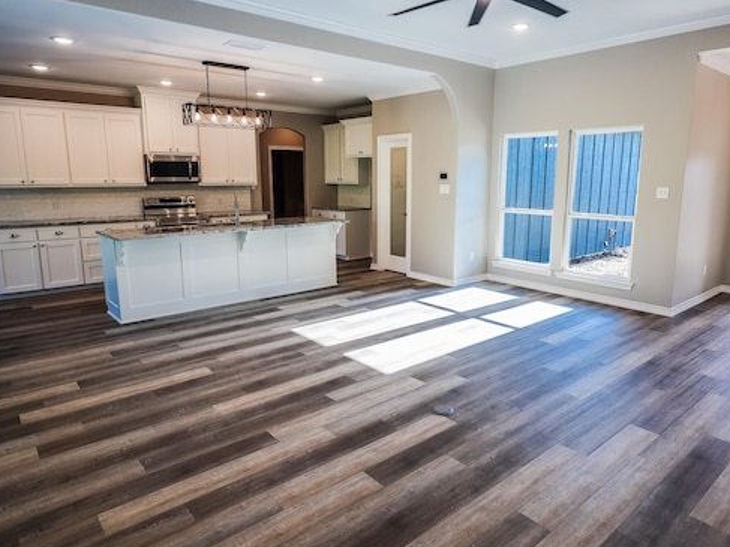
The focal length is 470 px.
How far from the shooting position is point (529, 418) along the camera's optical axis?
9.64ft

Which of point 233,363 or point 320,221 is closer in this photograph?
point 233,363

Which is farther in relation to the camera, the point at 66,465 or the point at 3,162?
the point at 3,162

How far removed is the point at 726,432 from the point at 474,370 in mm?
1606

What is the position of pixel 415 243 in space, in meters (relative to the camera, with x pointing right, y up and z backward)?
(0.76, 0.44, -6.87)

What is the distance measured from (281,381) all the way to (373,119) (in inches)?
195

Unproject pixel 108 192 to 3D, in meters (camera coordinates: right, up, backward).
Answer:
(-3.72, 1.18, -7.01)

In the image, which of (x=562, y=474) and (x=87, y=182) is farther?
(x=87, y=182)

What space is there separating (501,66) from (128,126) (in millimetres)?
5205

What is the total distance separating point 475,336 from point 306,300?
2.22 meters

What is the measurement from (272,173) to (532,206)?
5345 mm

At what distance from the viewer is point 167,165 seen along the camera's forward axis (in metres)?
7.04

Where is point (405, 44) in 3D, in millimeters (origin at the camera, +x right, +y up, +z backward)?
(448, 2501, -5034)

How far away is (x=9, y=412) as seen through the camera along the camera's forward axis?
317 centimetres

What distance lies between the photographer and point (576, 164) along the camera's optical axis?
558cm

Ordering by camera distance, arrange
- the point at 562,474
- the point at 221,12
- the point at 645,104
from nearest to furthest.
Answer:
the point at 562,474 → the point at 221,12 → the point at 645,104

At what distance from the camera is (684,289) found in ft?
16.6

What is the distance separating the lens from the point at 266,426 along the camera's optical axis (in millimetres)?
2940

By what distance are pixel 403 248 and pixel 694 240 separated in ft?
12.5

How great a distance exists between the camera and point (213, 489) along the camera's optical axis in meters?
2.37

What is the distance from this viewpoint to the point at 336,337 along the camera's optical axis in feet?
14.5

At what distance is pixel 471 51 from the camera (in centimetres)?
552

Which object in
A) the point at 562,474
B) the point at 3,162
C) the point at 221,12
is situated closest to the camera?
the point at 562,474
